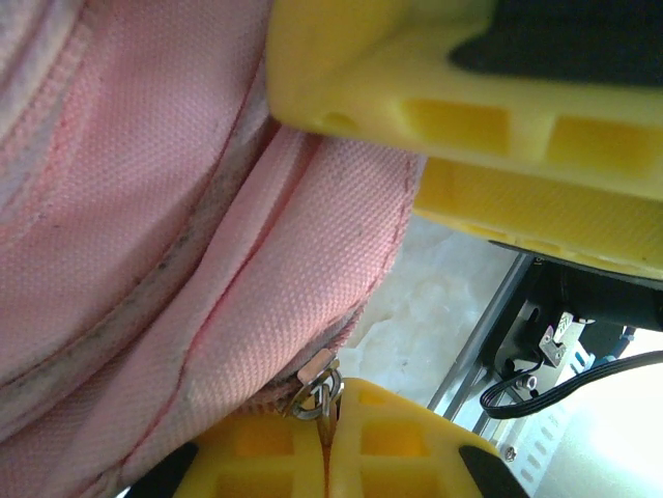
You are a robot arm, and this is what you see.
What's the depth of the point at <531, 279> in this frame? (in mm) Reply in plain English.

In this image, the depth of the point at <531, 279> is roughly 276 mm.

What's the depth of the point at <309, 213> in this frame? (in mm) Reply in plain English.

In this image, the depth of the point at <309, 213> is roughly 60 mm.

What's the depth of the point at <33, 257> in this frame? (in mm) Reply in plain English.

In this image, the depth of the point at <33, 257> is roughly 57 mm.

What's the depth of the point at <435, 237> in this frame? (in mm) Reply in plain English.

In this image, the depth of the point at <435, 237> is roughly 237 mm.

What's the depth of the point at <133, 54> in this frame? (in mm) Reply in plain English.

In this image, the depth of the point at <133, 54> is roughly 56 mm.

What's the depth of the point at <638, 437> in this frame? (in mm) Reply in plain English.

In this image, the depth of the point at <638, 437> is roughly 369 mm.

